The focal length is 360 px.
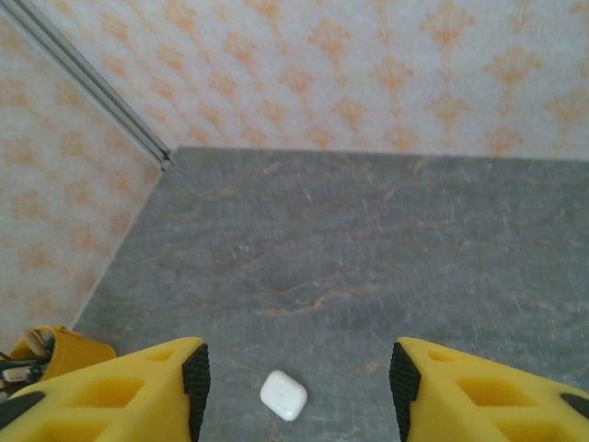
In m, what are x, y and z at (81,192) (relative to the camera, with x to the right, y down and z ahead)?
(-0.439, -0.051, 0.723)

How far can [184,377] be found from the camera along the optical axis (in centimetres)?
7.6

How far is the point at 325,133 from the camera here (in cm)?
63.1

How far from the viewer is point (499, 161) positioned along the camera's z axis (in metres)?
0.54

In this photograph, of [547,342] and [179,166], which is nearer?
[547,342]

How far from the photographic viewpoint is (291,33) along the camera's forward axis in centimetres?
47.9

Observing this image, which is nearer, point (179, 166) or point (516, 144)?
point (516, 144)

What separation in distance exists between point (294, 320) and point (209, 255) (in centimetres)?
20.9

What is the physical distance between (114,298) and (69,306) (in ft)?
0.48

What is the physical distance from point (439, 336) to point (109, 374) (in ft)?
1.46

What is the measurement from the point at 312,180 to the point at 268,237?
0.13 metres

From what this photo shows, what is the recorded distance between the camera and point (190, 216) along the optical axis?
703 millimetres

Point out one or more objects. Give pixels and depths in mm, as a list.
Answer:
- walls (386,64): 471 mm
- table (368,239): 544 mm
- white case (282,395): 452 mm

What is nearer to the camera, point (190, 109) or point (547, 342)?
point (547, 342)

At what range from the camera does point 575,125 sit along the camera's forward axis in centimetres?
45.7

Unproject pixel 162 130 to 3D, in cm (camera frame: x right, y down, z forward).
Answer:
(-30.6, -19.7, 80.7)

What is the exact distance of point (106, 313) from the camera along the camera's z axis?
2.128 feet

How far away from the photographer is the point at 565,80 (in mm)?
411
